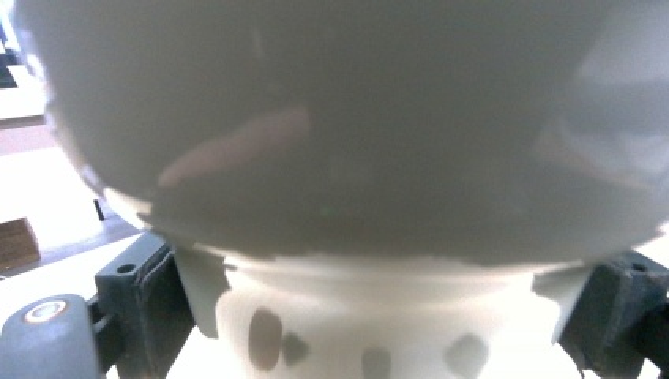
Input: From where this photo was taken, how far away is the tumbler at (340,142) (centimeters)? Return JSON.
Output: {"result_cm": 4.1}
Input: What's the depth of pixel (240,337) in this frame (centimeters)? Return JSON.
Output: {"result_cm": 6.7}
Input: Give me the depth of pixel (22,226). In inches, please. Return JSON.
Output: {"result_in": 60.5}
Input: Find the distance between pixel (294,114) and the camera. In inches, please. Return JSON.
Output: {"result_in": 1.6}
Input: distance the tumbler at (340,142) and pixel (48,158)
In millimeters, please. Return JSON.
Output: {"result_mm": 1587}
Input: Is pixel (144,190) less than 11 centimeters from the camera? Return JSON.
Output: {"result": true}
